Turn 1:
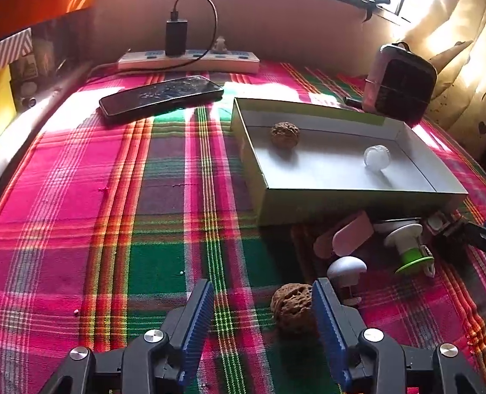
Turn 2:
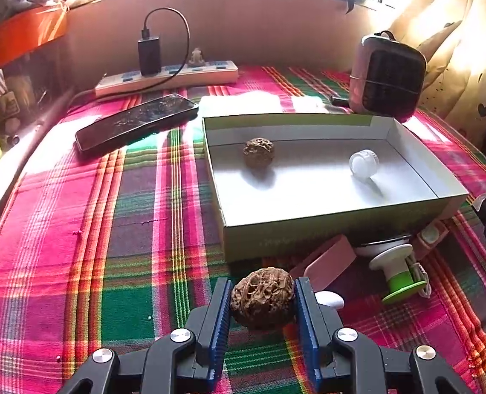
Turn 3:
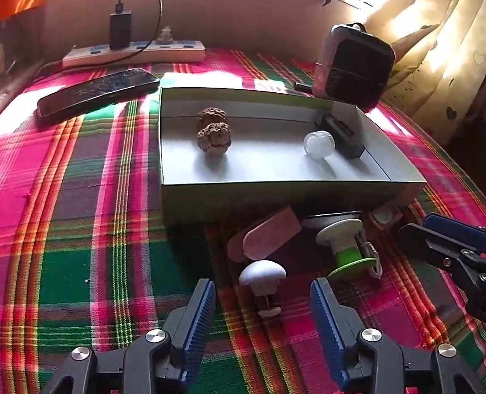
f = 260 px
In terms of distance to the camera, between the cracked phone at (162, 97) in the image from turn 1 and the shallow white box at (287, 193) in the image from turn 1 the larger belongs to the cracked phone.
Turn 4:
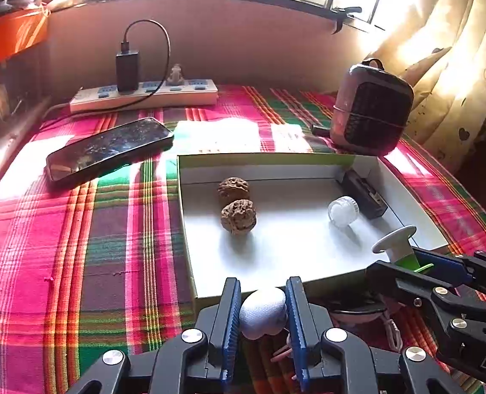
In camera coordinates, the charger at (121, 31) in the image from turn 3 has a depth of 14 inches.
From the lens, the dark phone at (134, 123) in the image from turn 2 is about 12 inches away.
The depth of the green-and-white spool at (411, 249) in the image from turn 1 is 6 inches.
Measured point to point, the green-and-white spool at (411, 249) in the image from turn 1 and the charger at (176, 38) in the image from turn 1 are 18 inches apart.
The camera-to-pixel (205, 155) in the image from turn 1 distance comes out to 10 inches.
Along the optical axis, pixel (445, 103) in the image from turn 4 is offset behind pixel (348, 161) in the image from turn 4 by 12 inches.
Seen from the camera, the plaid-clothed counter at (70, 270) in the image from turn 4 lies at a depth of 7 inches.
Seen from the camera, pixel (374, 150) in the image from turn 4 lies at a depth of 14 inches.
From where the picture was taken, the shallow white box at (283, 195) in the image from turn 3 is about 7 inches away.
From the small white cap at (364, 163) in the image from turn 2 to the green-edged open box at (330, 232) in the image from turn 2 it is 4 inches.
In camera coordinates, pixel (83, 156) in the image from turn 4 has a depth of 10 inches.
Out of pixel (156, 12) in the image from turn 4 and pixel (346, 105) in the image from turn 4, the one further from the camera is pixel (156, 12) in the image from turn 4.
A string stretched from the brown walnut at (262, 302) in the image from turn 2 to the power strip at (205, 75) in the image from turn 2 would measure 16 inches.
